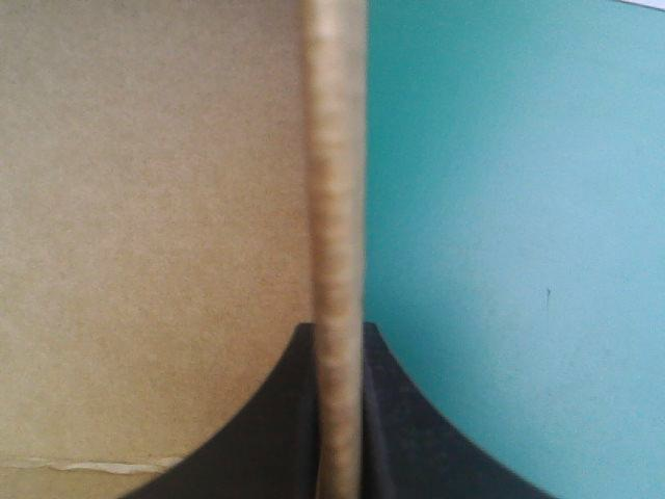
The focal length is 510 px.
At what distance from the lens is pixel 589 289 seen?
314mm

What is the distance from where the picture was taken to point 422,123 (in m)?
0.39

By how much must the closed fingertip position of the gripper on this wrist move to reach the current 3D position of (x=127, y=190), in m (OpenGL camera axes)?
(-0.077, 0.045, -0.069)

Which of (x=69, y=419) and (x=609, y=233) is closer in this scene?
(x=69, y=419)

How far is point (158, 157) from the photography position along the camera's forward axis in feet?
0.62

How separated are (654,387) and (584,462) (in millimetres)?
57

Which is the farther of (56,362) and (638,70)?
(638,70)

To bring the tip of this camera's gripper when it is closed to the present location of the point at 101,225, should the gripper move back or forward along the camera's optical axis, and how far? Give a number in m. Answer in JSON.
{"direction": "forward", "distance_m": 0.072}

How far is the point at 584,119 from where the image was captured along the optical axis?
353 millimetres

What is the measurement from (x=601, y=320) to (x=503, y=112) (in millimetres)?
156

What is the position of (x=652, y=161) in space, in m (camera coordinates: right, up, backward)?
(0.204, 0.041, -0.330)

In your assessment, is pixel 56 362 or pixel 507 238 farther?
pixel 507 238

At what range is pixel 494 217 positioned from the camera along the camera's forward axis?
0.35m

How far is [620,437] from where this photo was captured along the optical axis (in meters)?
0.28

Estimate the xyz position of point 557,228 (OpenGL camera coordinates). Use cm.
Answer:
(14.5, -0.2, -33.2)

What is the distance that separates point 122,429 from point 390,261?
0.20 m

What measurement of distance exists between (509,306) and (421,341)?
5.9 centimetres

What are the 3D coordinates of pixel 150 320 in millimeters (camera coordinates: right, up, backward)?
(-70, -37, -200)

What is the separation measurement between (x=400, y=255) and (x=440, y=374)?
0.08 m

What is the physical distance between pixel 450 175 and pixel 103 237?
0.801 feet

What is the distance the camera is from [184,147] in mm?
186

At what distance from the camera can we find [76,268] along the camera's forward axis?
7.83 inches

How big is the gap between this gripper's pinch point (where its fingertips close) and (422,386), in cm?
21.6

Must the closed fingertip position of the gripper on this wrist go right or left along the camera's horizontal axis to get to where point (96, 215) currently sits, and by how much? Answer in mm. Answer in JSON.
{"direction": "left", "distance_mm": 90}

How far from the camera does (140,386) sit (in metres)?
0.21
